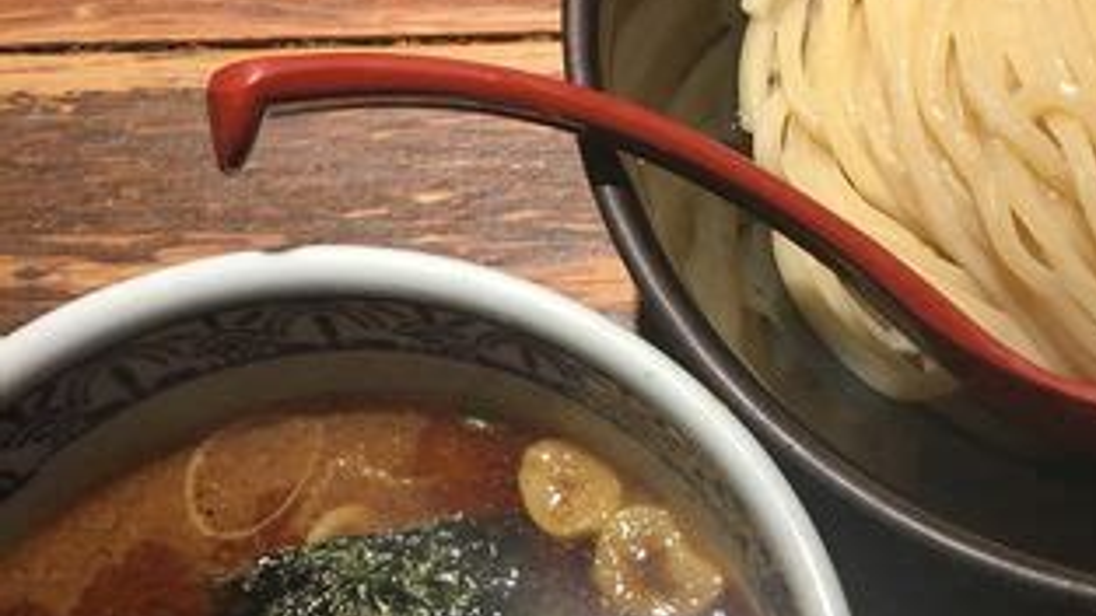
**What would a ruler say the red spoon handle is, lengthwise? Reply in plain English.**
The overall length of the red spoon handle works out to 11.7 centimetres.

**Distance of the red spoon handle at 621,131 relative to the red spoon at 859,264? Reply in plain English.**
The direct distance between the red spoon at 859,264 and the red spoon handle at 621,131 works out to 3.9 centimetres.

